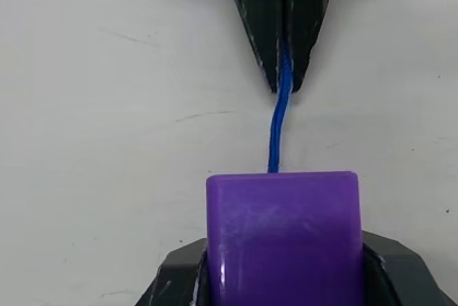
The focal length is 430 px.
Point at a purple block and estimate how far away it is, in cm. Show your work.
Location: (284, 230)
Endpoints: (207, 253), (362, 250)
Size in the image = √((362 - 207)² + (253 - 250)²) = 155 px
Physical size ≈ 2.9 cm
Distance = focal length · physical size / size in the image = 430 · 2.9 / 155 = 8.0 cm
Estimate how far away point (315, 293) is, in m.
0.078
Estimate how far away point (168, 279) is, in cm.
7.4
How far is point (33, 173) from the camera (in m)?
0.114
